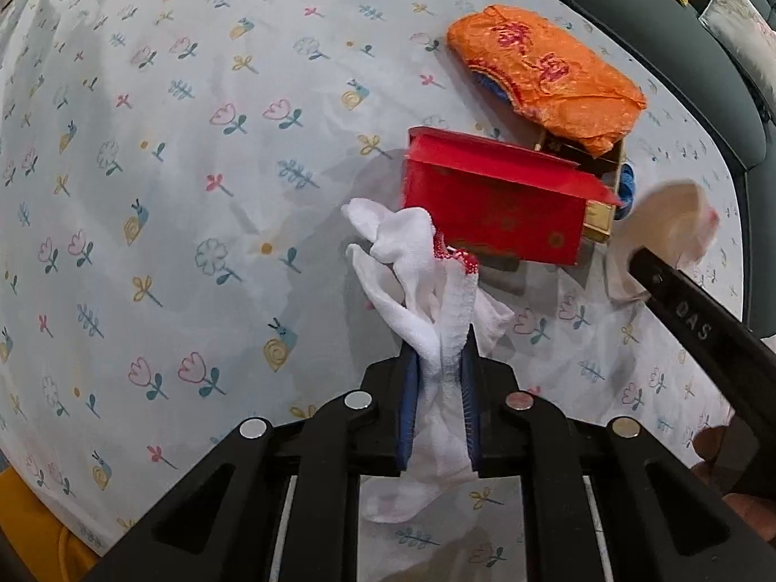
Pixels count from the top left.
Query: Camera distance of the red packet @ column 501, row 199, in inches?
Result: 6.1 in
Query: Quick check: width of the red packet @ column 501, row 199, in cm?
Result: 5.2 cm
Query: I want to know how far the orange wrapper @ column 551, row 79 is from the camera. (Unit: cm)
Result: 19.4 cm
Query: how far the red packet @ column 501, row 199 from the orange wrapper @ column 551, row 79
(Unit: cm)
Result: 10.2 cm
